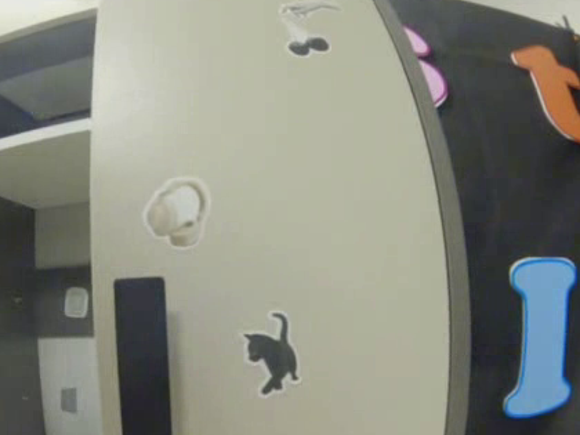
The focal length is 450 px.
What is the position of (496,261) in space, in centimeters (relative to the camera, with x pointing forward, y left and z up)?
(68.1, -34.3, -5.9)

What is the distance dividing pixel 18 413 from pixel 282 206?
0.501 meters

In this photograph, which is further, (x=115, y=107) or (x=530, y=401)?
(x=530, y=401)

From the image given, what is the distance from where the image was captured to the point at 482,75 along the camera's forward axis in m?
0.763

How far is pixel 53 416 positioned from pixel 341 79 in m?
0.637

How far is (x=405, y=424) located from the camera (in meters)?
0.287

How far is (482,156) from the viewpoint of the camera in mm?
722

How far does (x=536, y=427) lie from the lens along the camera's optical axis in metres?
0.619

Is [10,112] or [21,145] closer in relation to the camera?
[21,145]

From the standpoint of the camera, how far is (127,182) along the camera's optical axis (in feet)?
1.078

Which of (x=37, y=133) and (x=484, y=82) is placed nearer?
(x=37, y=133)

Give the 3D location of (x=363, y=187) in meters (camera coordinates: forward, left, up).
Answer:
(0.334, -0.056, 0.027)

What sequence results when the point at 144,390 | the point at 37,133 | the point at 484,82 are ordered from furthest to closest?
1. the point at 484,82
2. the point at 37,133
3. the point at 144,390

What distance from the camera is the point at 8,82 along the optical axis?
49.6cm

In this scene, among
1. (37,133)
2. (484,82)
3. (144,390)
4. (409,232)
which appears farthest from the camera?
(484,82)

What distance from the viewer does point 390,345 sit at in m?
0.302

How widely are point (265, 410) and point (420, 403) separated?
0.117 metres

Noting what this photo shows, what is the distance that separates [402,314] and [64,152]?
14.79 inches

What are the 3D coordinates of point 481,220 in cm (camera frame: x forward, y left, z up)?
(69.7, -31.8, 1.4)

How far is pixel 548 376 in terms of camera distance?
634 millimetres

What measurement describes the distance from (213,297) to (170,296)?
0.102ft

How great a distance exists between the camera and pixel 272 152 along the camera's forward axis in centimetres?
33.9

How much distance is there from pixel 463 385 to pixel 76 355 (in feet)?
1.729
